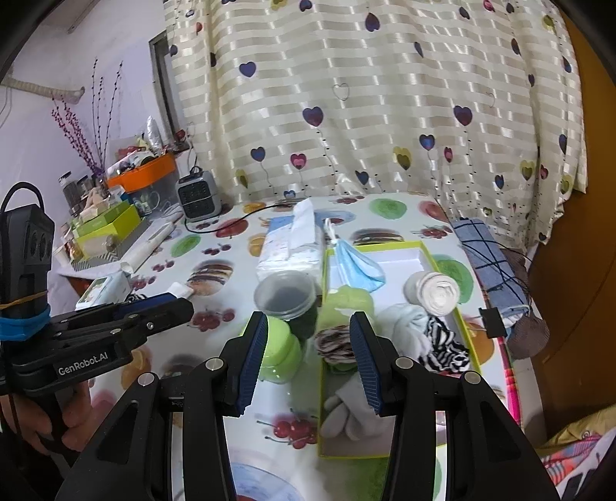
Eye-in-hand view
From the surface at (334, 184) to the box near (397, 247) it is seventeen inches.
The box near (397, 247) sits thirteen inches from the camera.
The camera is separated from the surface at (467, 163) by twenty-two inches.
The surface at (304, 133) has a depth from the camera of twenty-five inches.
